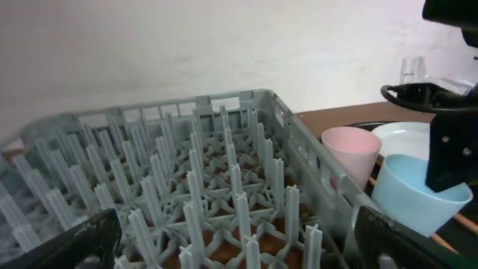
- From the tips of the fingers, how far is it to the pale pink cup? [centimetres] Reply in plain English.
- The pale pink cup is 31.7cm away.
